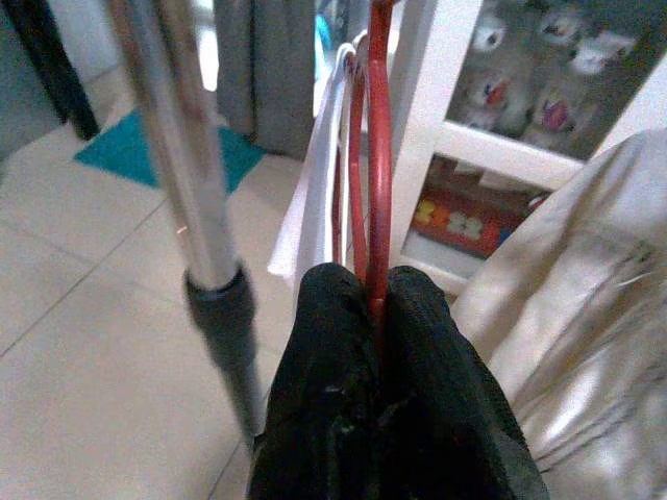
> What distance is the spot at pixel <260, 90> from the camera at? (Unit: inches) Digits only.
42.4
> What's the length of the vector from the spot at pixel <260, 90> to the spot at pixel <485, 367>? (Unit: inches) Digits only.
43.8
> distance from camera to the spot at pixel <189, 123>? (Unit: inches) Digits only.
4.6
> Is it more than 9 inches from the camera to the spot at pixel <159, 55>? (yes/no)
No.
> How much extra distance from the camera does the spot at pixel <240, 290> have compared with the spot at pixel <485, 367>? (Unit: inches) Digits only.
4.4
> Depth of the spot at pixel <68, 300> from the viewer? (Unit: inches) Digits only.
38.0
